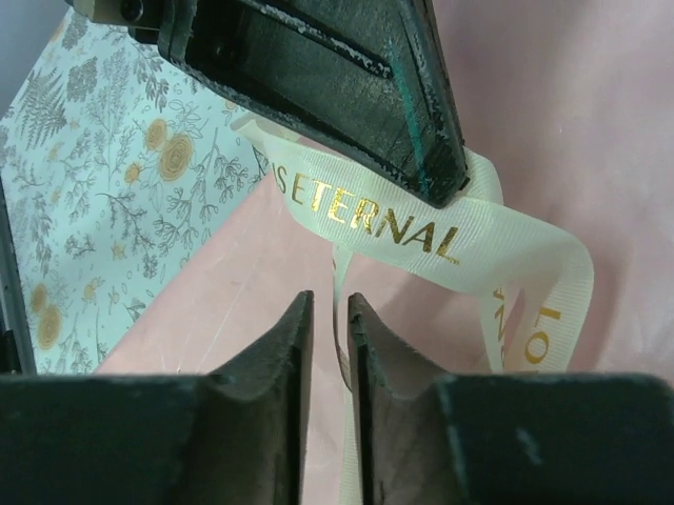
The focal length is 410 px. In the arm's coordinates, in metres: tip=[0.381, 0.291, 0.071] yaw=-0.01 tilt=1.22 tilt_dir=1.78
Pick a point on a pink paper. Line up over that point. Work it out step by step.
Pink paper: pixel (562, 84)
Where the gripper would land: (391, 319)
Offset right in the image: about 0.083 m
Offset up in the image: about 0.063 m
Image right, in the arm's axes = (cos(yaw), sin(yaw)) = (cos(-0.01), sin(-0.01)) = (1.000, -0.010)
Image up, in the arm's axes = (-sin(yaw), cos(yaw)) = (0.010, 1.000)
Move = offset right * image right + offset up * image up = 0.083 * (1.000, -0.010) + 0.063 * (0.010, 1.000) = (0.084, 0.062) m
Goal = tip + move = (0.381, 0.291) + (0.084, 0.062) = (0.465, 0.353) m
Distance to move = sqrt(0.084^2 + 0.062^2) = 0.104 m
Lined up before moving (within 0.02 m)? 0.104 >= 0.02, so no
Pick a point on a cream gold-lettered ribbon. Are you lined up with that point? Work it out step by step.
Cream gold-lettered ribbon: pixel (474, 246)
Where the gripper would land: (391, 319)
Offset right in the image: about 0.056 m
Offset up in the image: about 0.008 m
Image right, in the arm's axes = (cos(yaw), sin(yaw)) = (cos(-0.01), sin(-0.01)) = (1.000, -0.010)
Image up, in the arm's axes = (-sin(yaw), cos(yaw)) = (0.010, 1.000)
Move = offset right * image right + offset up * image up = 0.056 * (1.000, -0.010) + 0.008 * (0.010, 1.000) = (0.056, 0.007) m
Goal = tip + move = (0.381, 0.291) + (0.056, 0.007) = (0.437, 0.298) m
Distance to move = sqrt(0.056^2 + 0.007^2) = 0.056 m
Lined up (within 0.02 m)? 0.056 >= 0.02, so no
